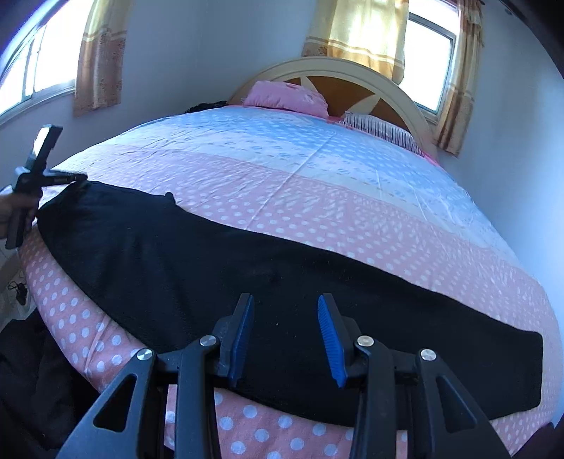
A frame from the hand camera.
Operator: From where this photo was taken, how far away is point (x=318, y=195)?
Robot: Approx. 36.4 centimetres.
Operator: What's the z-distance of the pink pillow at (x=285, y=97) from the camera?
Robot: Approx. 120.3 centimetres.
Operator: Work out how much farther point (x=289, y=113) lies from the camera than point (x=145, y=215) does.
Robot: Approx. 91.3 centimetres.
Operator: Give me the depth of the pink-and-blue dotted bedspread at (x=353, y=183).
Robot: Approx. 43.8 centimetres.
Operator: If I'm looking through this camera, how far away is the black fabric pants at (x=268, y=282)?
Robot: Approx. 18.5 centimetres.
